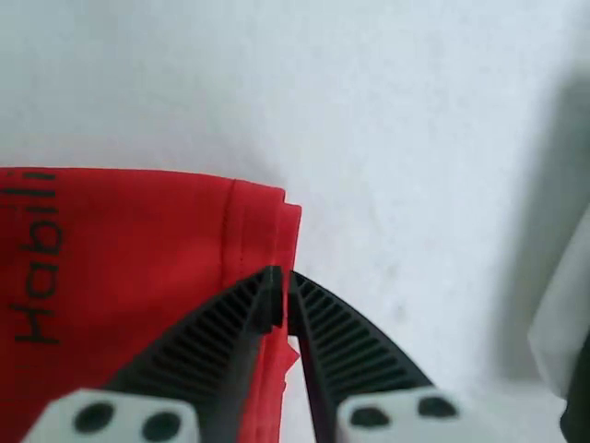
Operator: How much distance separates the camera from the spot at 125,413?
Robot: 0.072 metres
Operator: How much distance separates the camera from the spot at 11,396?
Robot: 0.149 metres
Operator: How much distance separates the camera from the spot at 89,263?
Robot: 0.143 metres
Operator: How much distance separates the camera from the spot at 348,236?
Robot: 0.164 metres
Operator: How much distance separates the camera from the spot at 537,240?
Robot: 0.161 metres
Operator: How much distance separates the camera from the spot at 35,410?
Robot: 0.150 metres
